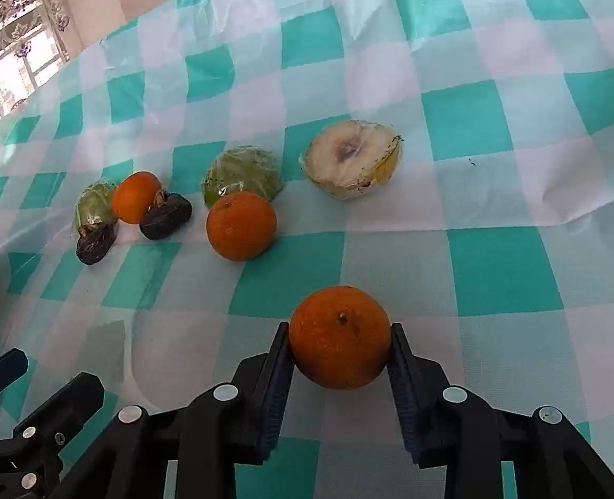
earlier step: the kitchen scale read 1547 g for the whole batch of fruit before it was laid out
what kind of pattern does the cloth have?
teal and white checks
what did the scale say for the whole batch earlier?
the scale read 1547 g for the whole batch.
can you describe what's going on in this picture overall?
a black two-fingered gripper is reaching in from the bottom, with a round orange fruit at its fingertips. more items sit farther back on the cloth, including other orange fruits, green roundish things, two dark shriveled pieces and a pale cut half. part of a window shows in the top left corner.
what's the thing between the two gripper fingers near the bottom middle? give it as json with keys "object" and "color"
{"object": "round fruit", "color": "orange"}
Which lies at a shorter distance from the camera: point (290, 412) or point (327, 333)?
Point (327, 333).
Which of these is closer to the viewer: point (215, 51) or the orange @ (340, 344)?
The orange @ (340, 344).
